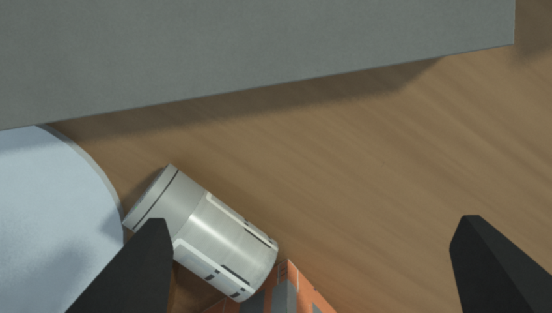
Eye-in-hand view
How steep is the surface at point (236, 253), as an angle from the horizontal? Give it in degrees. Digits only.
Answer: 36
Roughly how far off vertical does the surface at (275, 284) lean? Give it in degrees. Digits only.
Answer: 0
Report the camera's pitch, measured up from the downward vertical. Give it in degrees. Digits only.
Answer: 22
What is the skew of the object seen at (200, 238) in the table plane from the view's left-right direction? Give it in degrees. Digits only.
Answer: 40
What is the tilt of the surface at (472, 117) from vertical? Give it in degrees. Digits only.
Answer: 90
